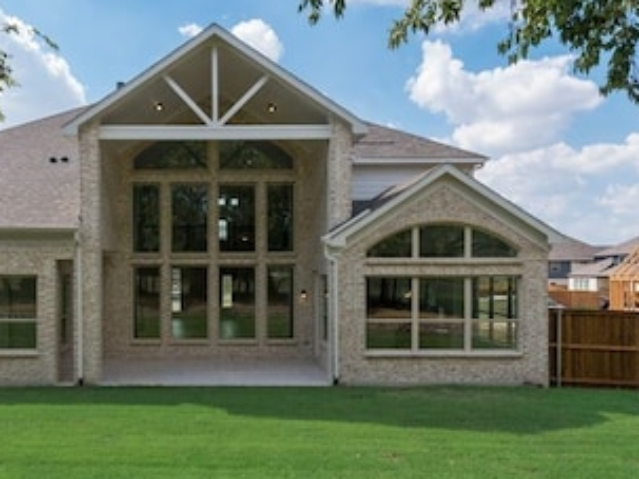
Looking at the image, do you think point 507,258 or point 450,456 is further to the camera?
point 507,258

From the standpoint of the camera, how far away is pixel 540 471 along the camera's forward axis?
798 centimetres

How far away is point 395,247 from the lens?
556 inches

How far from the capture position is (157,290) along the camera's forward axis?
17.7 m

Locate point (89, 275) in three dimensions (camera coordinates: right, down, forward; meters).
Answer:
(-5.19, 0.82, 13.33)

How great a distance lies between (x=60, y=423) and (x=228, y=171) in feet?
32.7

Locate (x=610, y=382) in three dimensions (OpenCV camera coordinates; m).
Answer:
(6.40, 3.25, 14.65)

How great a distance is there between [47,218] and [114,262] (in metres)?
4.09

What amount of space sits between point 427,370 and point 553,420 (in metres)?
3.59

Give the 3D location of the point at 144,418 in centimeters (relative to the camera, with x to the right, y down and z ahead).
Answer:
(-295, 301, 996)

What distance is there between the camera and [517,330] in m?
14.3

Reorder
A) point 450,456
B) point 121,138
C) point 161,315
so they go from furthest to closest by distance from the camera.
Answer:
point 161,315
point 121,138
point 450,456

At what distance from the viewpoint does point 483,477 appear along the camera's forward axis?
7.63 m

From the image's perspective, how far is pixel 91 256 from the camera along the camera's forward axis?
1336cm

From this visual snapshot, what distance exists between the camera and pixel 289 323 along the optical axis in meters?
18.0

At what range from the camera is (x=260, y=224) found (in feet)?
59.2

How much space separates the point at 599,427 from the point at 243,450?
19.5 ft

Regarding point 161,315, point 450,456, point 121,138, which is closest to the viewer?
point 450,456

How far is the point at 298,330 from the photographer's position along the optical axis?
17914 mm

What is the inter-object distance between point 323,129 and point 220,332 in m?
6.97

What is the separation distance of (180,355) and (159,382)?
13.5 feet

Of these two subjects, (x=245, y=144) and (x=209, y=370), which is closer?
(x=209, y=370)

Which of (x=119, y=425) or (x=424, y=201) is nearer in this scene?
(x=119, y=425)
